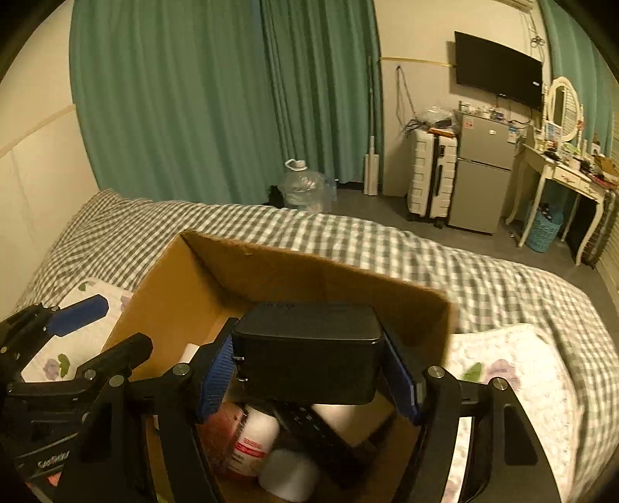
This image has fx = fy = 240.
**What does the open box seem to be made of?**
Cardboard

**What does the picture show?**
A gripper holds a black object over an open box of items on a bed, with a suitcase, fridge and dressing table in the background.

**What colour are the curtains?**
Bluish green

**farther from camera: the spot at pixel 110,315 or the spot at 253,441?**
It's the spot at pixel 110,315.

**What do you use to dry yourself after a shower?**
A towel

